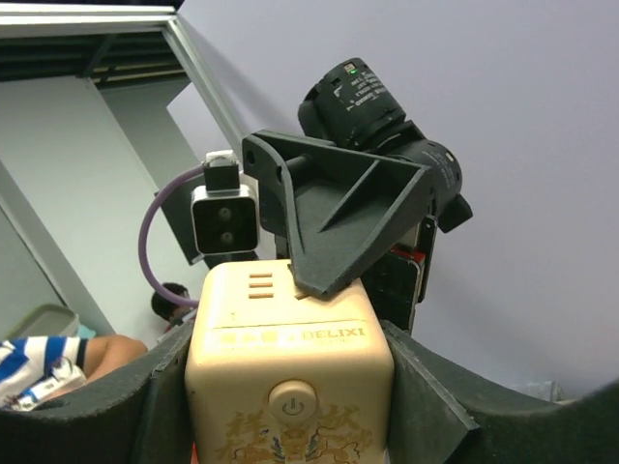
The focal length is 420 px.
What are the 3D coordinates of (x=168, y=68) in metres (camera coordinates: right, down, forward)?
(-1.133, -1.316, 3.348)

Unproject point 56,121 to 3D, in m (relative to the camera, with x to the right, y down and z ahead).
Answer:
(-1.531, -0.669, 2.486)

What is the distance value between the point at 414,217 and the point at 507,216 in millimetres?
536

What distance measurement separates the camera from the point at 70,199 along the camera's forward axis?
7.640 ft

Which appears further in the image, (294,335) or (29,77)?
(29,77)

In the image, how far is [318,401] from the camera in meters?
0.111

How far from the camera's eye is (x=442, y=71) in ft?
1.993

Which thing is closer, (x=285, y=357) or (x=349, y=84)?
(x=285, y=357)

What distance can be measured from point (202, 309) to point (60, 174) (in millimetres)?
2658

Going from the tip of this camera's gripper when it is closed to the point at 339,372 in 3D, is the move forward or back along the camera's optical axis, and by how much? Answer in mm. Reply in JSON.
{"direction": "back", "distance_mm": 39}

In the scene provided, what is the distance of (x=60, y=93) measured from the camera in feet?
8.470

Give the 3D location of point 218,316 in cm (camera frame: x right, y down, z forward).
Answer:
(-2.7, 2.5, 12.2)

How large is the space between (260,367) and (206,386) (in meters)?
0.015

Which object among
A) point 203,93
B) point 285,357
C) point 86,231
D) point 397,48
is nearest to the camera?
point 285,357

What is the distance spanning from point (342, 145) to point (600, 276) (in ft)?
1.731

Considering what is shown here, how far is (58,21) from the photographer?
2.057 ft

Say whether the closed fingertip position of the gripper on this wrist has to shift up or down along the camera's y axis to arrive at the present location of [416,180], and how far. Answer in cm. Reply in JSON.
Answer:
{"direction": "up", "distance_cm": 4.9}

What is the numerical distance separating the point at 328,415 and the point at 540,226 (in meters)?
0.612

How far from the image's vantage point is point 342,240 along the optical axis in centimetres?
15.3

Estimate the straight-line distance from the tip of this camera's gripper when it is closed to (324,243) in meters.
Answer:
0.027

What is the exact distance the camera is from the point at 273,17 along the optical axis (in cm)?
71.1

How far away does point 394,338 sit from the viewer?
12.5 centimetres

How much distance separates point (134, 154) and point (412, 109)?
249.4 cm

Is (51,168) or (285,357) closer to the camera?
(285,357)

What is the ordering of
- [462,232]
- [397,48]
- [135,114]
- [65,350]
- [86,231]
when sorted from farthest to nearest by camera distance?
[135,114], [86,231], [65,350], [462,232], [397,48]

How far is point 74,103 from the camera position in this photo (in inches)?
102.95

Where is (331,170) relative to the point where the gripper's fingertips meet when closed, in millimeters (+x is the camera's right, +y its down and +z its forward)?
(16, -57, 51)
